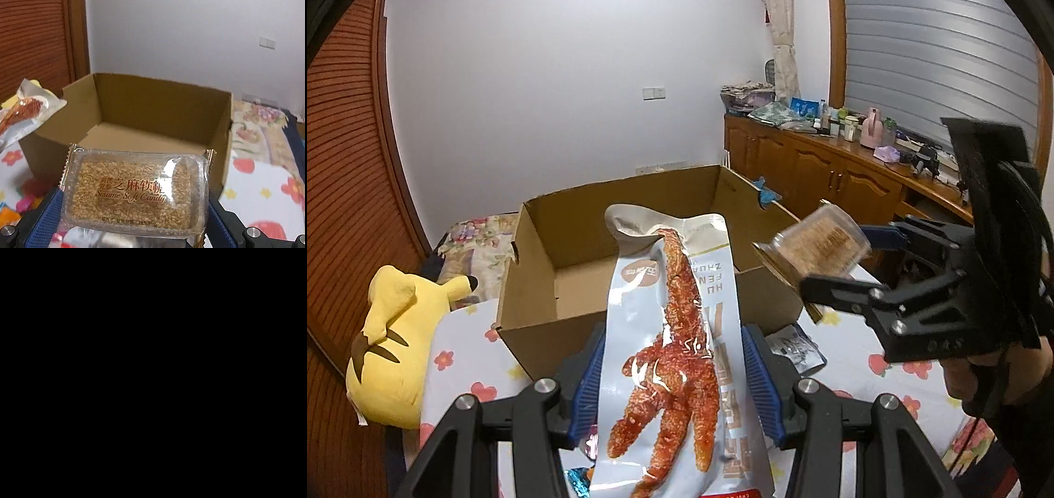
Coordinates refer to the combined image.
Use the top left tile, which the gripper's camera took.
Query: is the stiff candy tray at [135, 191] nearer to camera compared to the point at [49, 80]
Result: Yes
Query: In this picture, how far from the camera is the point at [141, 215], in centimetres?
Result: Close to 9.6 centimetres.
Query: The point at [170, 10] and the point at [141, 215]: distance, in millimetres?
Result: They're about 2028 millimetres apart.
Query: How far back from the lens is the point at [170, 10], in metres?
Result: That's 1.743 metres.
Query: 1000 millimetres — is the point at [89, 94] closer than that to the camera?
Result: Yes
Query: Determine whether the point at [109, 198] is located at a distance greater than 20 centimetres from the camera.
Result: No
